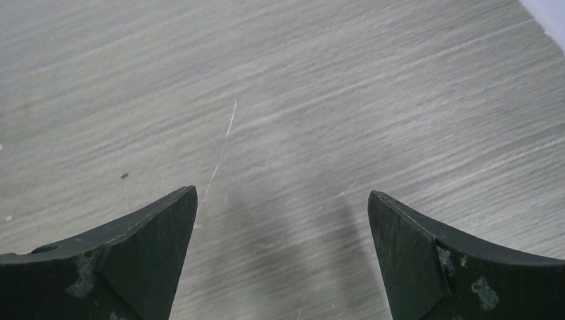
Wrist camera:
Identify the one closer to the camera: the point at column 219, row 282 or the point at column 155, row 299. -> point at column 155, row 299
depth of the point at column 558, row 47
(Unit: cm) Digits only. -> 21.5
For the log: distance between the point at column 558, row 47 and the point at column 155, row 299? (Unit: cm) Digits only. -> 29.6
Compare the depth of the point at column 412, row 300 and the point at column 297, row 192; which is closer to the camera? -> point at column 412, row 300
